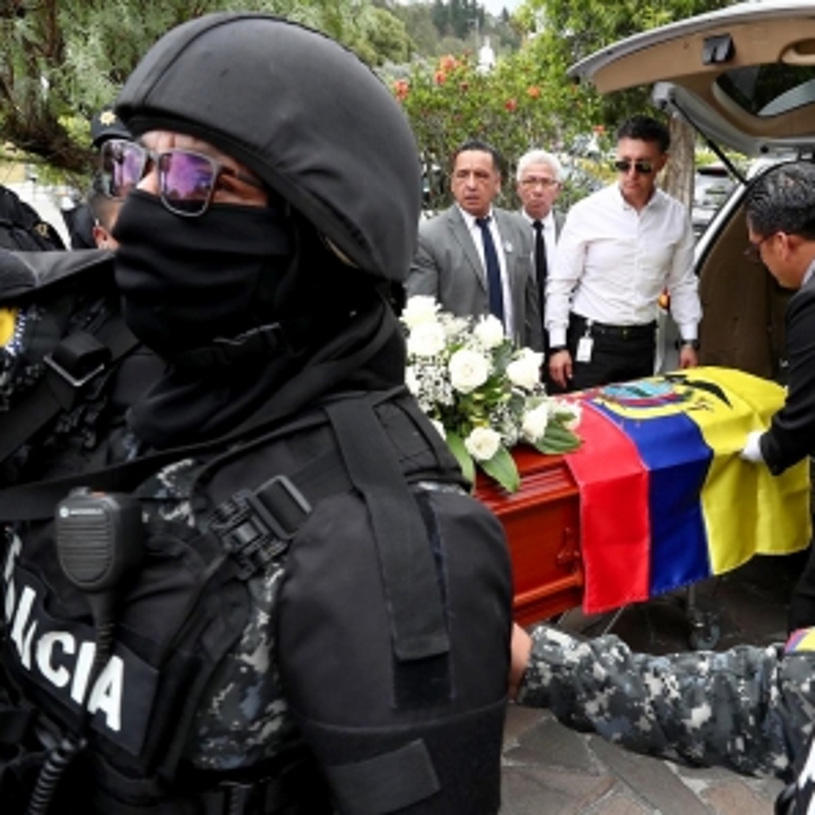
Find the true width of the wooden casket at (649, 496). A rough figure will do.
54 cm
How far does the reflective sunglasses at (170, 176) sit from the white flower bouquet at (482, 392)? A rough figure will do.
126 cm
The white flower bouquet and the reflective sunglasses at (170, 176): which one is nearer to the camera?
the reflective sunglasses
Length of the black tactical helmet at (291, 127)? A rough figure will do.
34 cm
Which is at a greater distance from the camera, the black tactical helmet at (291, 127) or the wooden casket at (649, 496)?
the wooden casket
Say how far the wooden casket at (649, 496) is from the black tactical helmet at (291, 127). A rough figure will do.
163 cm
